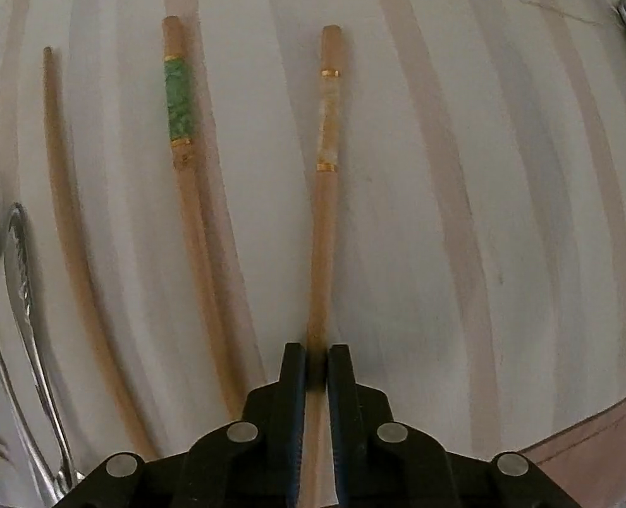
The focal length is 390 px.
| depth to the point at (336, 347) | 11.6 cm. |
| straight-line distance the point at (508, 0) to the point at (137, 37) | 15.6 cm. |
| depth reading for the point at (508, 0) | 12.8 cm. |
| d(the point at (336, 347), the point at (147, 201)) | 8.0 cm. |
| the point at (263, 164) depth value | 12.7 cm. |
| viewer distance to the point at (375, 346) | 12.9 cm. |
